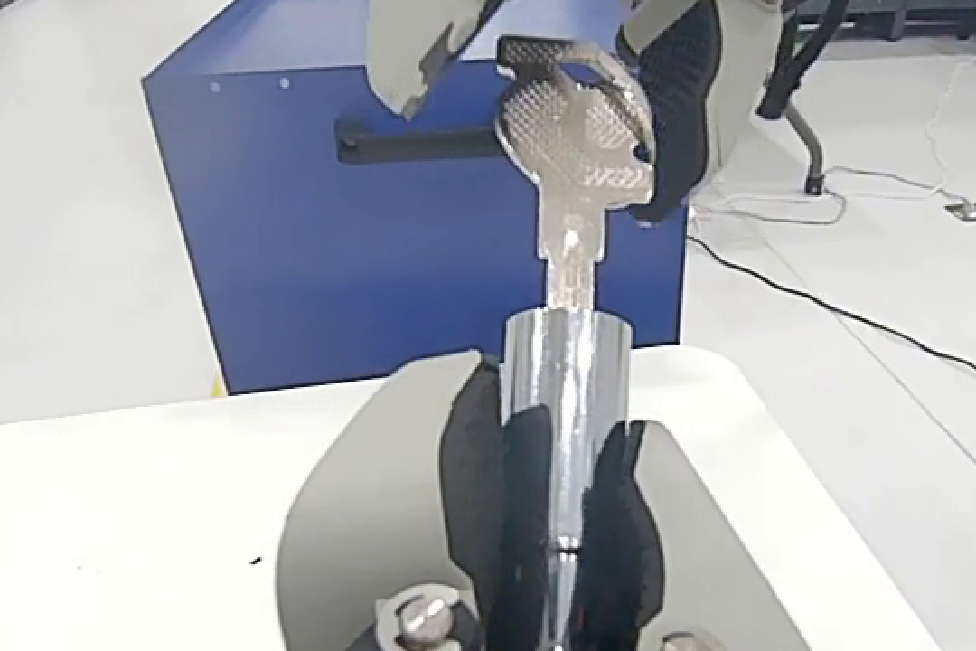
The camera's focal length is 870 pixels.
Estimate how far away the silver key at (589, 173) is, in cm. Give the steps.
Actual span ≈ 2.3 cm
Endpoints: (523, 173), (653, 173)
Span in pixels = 653 - 523 = 130 px
Distance = focal length × actual span / span in pixels = 870 × 2.3 / 130 = 15.4 cm
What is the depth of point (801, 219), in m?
2.488
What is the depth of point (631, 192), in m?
0.147
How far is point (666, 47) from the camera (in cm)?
18.4
